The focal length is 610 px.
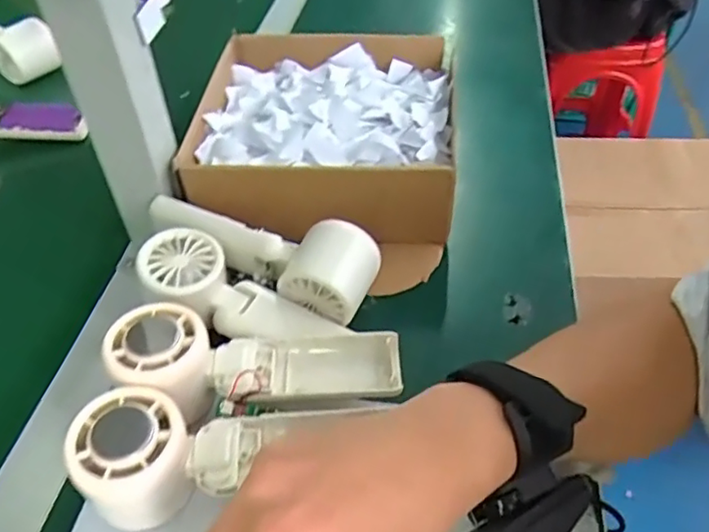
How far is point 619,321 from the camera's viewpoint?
14.45 inches

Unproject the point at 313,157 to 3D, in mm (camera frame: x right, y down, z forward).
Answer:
(-30, -81, 451)

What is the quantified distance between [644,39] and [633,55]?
0.124 feet

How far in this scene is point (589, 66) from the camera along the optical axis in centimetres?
134.7

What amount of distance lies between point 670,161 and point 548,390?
3.519 feet

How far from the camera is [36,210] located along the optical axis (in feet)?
2.087

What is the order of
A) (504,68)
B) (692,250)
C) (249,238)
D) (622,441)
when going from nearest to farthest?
(622,441) → (249,238) → (504,68) → (692,250)

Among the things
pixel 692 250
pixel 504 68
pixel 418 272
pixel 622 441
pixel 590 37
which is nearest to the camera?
pixel 622 441

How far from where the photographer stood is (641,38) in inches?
51.05

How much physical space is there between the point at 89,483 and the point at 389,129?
1.080ft

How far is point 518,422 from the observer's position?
262 mm

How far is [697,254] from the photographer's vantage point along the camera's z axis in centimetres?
105.2

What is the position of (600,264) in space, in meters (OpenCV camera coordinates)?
(0.412, -0.002, 1.024)

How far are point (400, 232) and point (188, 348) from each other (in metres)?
0.188

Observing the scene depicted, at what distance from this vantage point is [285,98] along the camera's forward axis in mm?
510

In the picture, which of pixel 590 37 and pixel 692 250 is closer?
pixel 692 250

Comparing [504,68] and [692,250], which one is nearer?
[504,68]

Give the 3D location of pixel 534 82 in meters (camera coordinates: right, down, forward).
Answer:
(0.197, -0.200, 0.665)

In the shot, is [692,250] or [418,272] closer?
[418,272]

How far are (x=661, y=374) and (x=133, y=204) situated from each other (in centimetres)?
36.7

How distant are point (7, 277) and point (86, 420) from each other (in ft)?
1.478

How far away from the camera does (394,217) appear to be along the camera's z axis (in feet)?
1.453

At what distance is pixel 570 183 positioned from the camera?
1.165 metres
